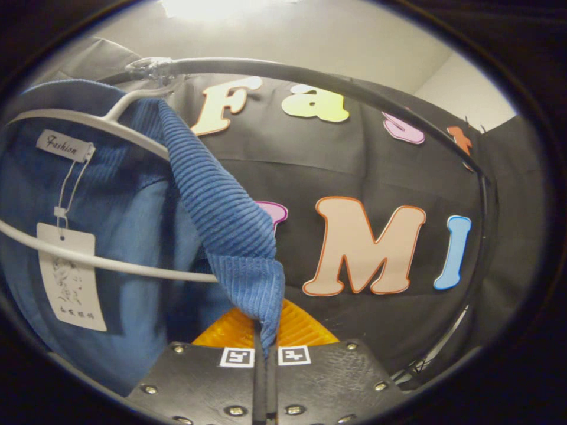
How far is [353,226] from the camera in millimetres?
464

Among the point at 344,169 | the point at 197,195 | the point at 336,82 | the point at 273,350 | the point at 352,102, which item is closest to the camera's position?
the point at 273,350

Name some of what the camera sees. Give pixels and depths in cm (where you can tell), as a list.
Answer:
- rail (357,88): 12.1 cm
- blue garment (221,218): 9.5 cm
- white hanger (85,121)

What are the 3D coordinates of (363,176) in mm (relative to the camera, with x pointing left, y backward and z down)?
(-232, -502, -116)

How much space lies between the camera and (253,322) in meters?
0.09

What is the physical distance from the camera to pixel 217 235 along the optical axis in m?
0.10

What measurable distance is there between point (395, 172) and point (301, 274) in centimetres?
44.2

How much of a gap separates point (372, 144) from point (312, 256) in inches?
17.30

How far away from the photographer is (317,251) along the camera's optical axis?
1.534ft

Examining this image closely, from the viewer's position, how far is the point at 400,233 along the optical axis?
45.8cm

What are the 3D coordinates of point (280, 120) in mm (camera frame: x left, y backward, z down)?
(1, -568, -353)

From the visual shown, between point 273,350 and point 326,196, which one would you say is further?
point 326,196

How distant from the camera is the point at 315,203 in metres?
0.49

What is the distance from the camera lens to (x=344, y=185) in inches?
19.54

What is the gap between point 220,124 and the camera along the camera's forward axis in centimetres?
56.9

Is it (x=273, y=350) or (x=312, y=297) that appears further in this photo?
(x=312, y=297)

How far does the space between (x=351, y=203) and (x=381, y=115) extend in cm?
45.7

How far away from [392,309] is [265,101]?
900 millimetres
